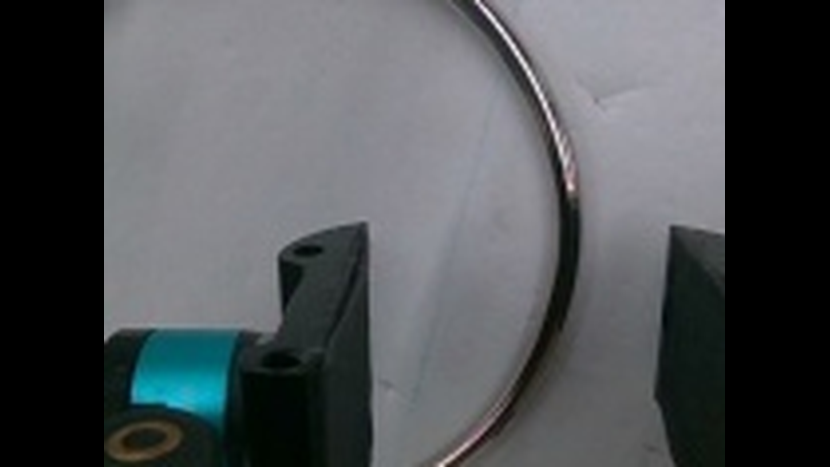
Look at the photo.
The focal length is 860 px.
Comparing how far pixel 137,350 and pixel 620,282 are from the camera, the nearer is pixel 137,350.
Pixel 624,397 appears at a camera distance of eleven centimetres.
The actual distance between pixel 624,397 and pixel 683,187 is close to three centimetres.
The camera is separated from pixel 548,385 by eleven centimetres.
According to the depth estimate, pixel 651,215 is eleven centimetres from the camera.
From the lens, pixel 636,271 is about eleven centimetres away.
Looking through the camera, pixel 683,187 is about eleven centimetres away.
